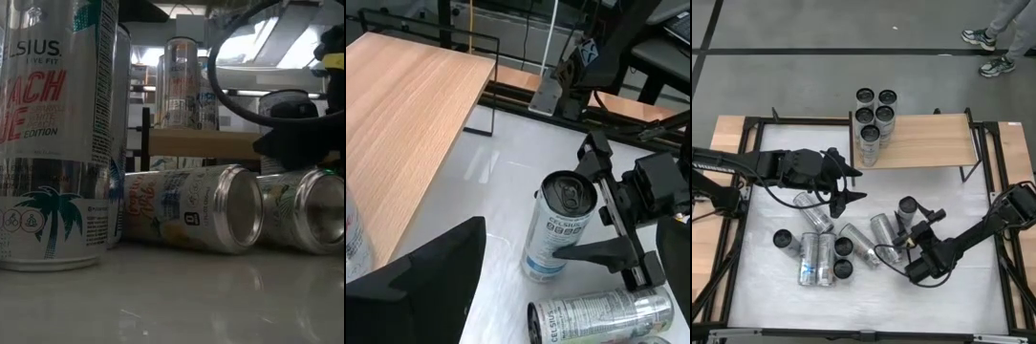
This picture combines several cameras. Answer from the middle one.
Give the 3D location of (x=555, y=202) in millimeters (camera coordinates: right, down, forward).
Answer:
(35, 29, 285)

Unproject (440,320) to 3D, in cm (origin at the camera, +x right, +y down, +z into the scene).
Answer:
(-1.8, 3.5, 7.3)

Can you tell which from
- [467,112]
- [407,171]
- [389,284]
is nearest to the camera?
[389,284]

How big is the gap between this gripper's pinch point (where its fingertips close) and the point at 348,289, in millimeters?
69

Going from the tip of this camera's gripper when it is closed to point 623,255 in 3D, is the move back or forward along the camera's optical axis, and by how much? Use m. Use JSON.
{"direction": "forward", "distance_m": 0.178}

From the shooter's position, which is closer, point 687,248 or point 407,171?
point 687,248

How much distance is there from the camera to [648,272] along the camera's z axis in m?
0.283

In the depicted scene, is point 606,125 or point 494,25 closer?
point 606,125

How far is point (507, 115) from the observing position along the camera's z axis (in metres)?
0.619

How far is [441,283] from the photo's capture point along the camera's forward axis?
0.073m

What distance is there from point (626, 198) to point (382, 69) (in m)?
0.339

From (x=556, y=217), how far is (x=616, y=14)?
32.0 centimetres

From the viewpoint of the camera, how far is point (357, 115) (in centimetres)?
34.1

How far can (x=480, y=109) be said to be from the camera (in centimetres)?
61.7

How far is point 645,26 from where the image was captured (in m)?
0.764

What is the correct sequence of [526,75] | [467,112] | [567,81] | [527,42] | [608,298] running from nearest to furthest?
1. [608,298]
2. [467,112]
3. [567,81]
4. [526,75]
5. [527,42]

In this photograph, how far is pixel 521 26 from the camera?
9.090ft

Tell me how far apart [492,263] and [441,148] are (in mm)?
169

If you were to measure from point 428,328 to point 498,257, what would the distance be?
1.139ft

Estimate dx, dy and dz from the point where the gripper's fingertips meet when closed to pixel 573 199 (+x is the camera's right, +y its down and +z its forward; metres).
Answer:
(0.033, 0.006, 0.179)

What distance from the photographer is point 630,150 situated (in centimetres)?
58.5

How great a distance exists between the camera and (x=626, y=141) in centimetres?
59.1

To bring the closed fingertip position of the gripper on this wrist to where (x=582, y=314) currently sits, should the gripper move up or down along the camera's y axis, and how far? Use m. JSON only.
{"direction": "down", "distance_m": 0.126}

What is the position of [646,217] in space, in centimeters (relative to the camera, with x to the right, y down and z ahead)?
(12.8, 4.5, 29.8)

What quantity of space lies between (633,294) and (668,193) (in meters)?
0.123

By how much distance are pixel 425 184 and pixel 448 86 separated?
0.163 m

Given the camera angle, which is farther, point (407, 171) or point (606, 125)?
point (606, 125)
